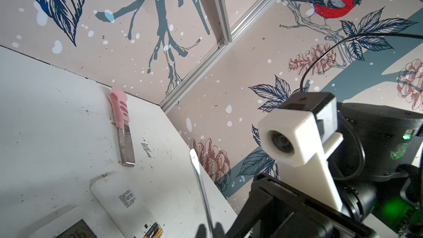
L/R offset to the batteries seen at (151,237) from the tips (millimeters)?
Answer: 89 mm left, approximately.
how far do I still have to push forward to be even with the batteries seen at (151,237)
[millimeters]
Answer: Around 98 mm forward.
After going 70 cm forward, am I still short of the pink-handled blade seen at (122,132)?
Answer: no
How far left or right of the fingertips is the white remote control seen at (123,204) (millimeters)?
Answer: 128 mm left, approximately.
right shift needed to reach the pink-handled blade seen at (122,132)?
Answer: no
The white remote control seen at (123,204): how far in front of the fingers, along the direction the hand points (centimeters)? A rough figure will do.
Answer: 12 cm along the approach axis.
